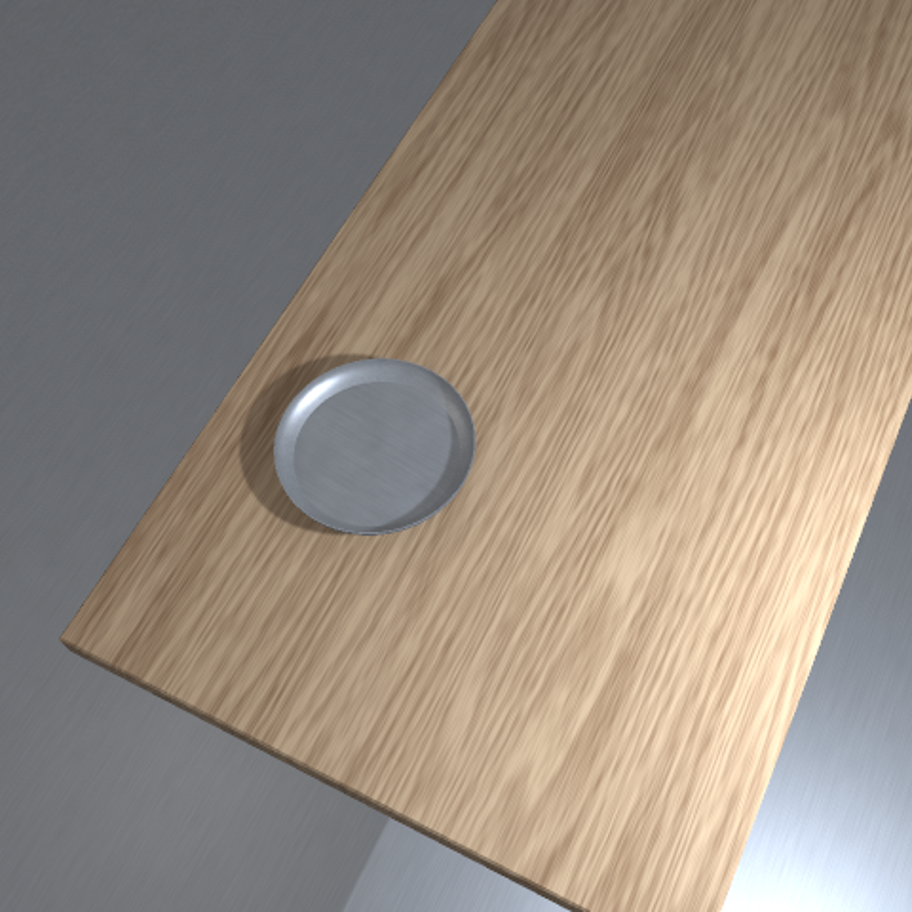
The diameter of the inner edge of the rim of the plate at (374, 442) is 16.5 centimeters.
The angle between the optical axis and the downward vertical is 30 deg.
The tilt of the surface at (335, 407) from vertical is 89 deg.
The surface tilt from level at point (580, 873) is 0 deg.
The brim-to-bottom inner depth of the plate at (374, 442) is 1.5 centimeters.
